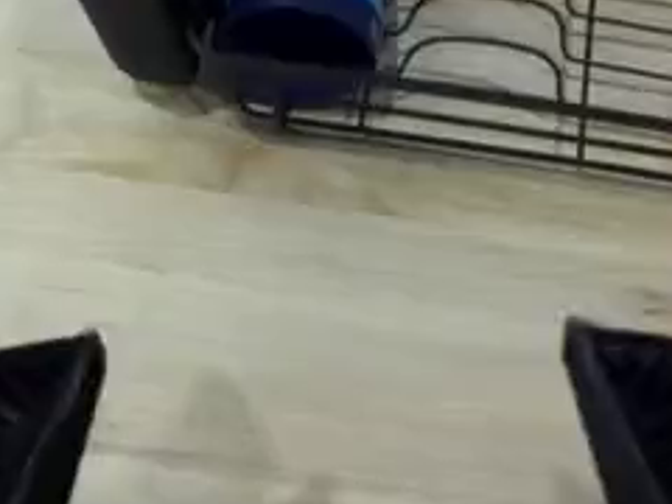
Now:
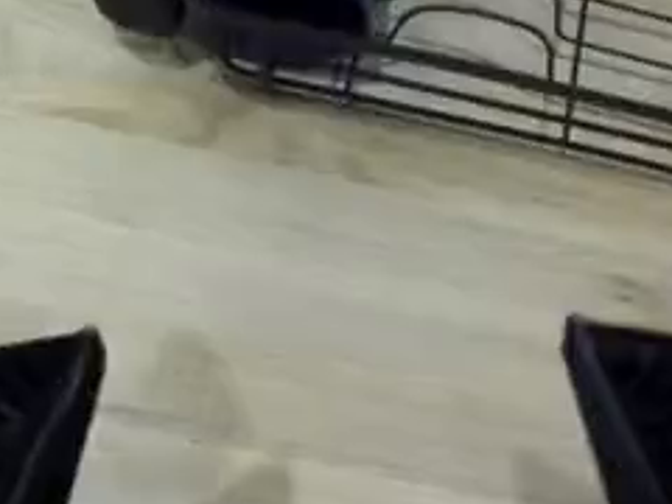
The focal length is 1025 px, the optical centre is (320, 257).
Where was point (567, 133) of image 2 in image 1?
[581, 151]
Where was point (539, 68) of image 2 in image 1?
[548, 90]
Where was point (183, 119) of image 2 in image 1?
[204, 165]
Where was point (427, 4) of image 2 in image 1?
[433, 36]
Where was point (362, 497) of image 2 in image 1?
out of view
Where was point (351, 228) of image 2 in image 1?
[374, 259]
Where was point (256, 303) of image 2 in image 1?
[285, 340]
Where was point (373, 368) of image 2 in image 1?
[405, 396]
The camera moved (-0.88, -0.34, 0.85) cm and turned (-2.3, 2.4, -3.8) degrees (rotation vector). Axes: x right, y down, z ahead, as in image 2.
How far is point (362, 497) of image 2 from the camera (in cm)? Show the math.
Same point in image 1: out of view, so can't triangulate
Depth ≈ 45.7 cm
